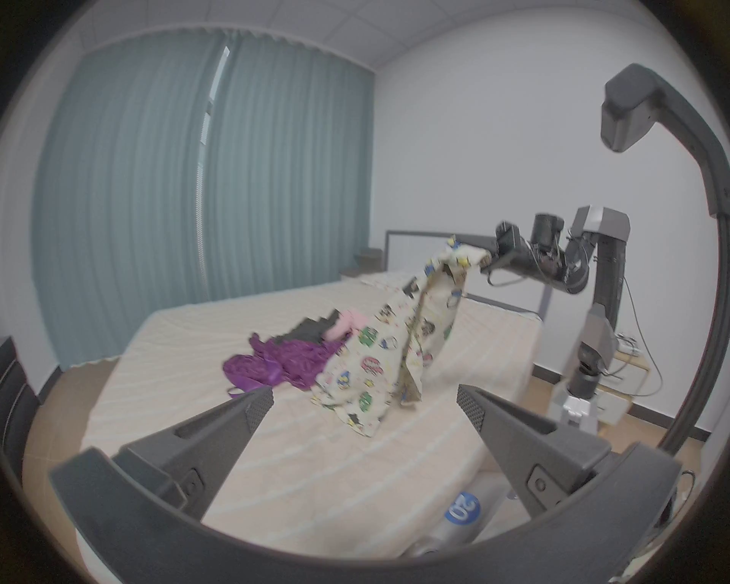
**How far into the scene is the point at 200,179, counting from the camera in metres?**
1.054

**Where along the depth axis is the point at 489,179, counting from the camera in metres?**
1.089

**Guess how far the point at 518,221 is from the lens. In metres, please.**
1.003

**Depth to the point at 349,458, please. In metres, please.**
0.315

**How much farther from the camera is the point at 376,446 than the point at 226,413 in metres?**
0.282

